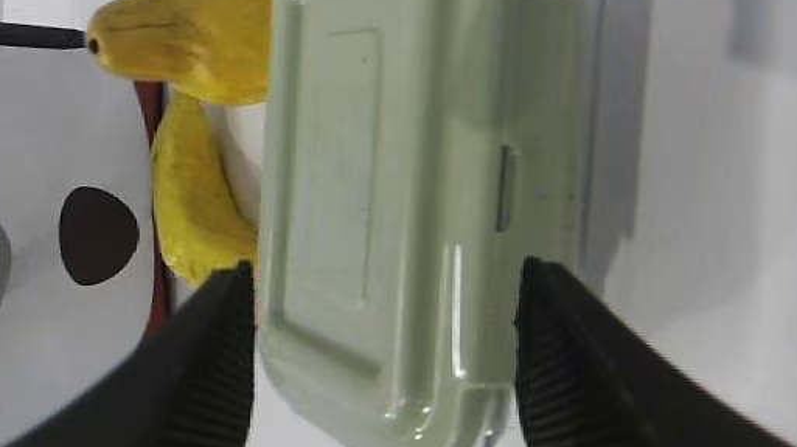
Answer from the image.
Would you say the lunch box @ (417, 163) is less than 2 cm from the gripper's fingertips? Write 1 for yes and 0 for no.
0
